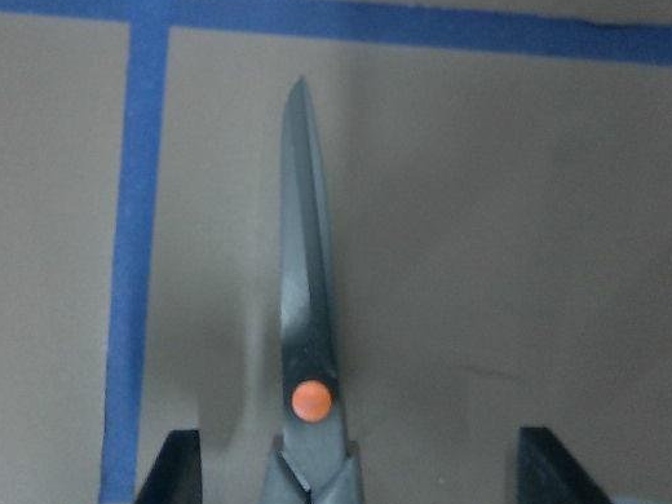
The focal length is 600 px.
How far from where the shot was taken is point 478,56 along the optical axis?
0.15 m

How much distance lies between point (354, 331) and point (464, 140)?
0.187 feet

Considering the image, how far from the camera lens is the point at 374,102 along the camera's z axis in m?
0.15

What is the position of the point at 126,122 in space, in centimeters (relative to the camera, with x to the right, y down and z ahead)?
(-5.5, -3.4, 15.4)

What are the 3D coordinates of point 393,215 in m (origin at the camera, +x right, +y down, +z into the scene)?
(0.015, -0.010, 0.155)

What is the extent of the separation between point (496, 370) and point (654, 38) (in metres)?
0.09

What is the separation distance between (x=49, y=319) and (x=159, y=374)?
0.111ft

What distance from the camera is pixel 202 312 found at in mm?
160

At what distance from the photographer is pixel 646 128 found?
151 mm

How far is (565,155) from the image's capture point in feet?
0.50

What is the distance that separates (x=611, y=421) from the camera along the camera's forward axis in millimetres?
160

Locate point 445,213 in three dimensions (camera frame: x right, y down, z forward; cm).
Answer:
(2.8, -1.0, 15.5)

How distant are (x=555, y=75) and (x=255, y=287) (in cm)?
9.3

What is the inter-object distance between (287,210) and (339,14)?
5.1 cm

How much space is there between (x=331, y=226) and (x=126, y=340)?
0.06m

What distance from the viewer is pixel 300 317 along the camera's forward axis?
15.6 centimetres

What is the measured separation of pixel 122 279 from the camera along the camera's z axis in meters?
0.16

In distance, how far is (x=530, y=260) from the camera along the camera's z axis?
156 mm
